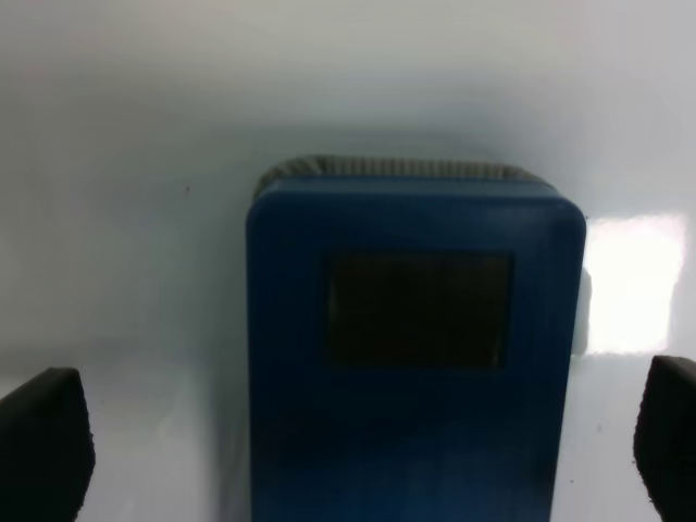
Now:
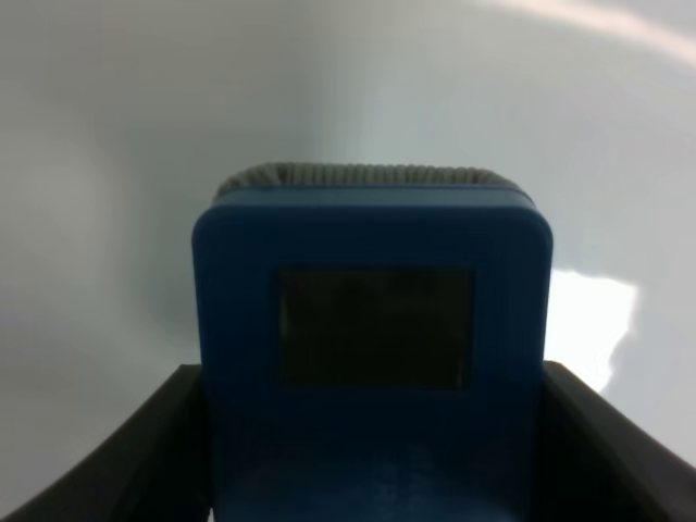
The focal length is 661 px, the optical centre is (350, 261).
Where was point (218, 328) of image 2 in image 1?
on the gripper
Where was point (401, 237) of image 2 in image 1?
moved
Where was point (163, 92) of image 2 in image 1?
out of view
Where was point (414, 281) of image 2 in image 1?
moved
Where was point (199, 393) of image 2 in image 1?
on the gripper
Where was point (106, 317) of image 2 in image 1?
out of view
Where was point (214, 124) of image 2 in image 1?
out of view
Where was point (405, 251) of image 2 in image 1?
moved
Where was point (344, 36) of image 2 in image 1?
out of view
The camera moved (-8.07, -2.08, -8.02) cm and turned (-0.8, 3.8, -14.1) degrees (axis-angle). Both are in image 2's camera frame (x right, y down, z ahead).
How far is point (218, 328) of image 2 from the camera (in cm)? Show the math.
In image 1: it moves with the camera, so can't triangulate
Estimated depth ≈ 10.0 cm
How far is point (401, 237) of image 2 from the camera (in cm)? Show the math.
In image 1: it moved, so can't triangulate
Estimated depth ≈ 9.7 cm
